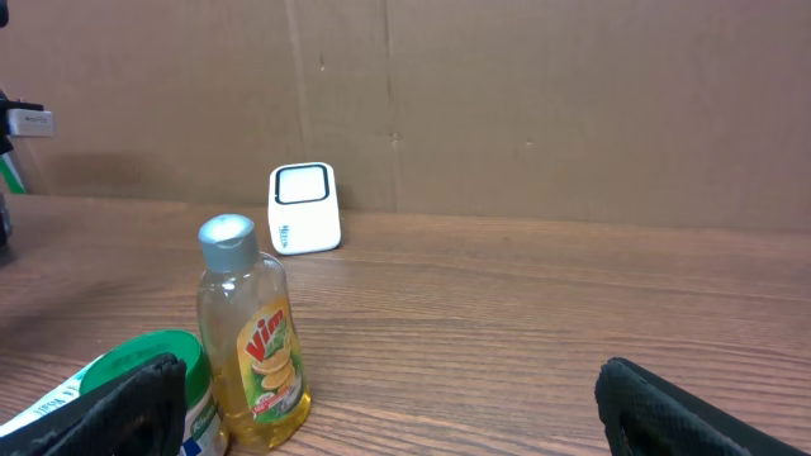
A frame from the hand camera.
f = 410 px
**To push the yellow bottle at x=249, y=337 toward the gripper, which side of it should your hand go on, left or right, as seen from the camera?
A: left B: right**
A

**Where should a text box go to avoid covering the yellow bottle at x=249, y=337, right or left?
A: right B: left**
A

